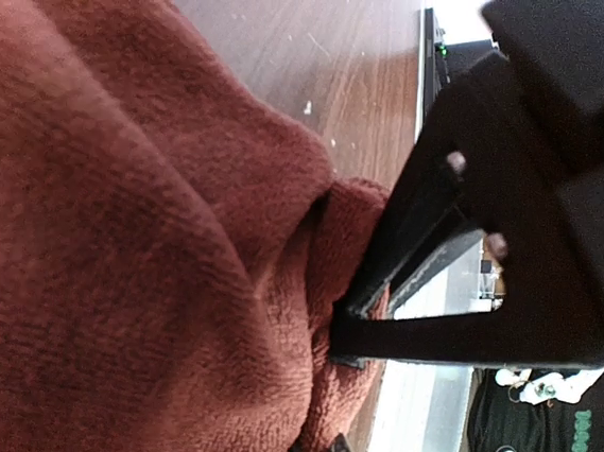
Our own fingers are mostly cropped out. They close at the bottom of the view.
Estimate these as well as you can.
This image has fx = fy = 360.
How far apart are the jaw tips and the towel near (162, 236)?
Approximately 2.9 inches.
